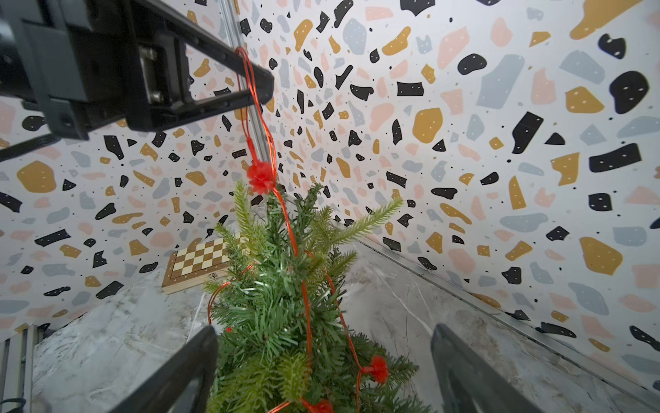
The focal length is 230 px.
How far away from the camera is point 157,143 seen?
644 millimetres

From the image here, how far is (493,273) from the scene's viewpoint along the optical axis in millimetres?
484

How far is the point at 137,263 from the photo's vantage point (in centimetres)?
69.6

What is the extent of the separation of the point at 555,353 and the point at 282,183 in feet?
2.779

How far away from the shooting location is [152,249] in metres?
0.715

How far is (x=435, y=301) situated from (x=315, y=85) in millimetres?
558

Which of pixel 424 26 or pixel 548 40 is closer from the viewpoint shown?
pixel 548 40

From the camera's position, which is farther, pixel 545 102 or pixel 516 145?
pixel 516 145

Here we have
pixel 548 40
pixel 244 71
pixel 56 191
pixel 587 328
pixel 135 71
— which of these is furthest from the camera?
pixel 56 191

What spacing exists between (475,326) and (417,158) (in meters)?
0.339

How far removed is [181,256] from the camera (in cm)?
65.4

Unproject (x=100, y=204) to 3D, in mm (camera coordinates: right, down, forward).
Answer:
(-581, -2, 597)

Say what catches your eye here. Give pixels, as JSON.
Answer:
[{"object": "string lights", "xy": [262, 178]}]

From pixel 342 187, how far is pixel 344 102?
8.96 inches

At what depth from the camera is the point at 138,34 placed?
4.69 inches

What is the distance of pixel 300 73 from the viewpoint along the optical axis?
0.599m

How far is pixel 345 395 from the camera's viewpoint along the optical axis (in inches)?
7.47

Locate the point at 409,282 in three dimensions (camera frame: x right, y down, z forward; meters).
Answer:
(0.205, 0.174, 0.560)
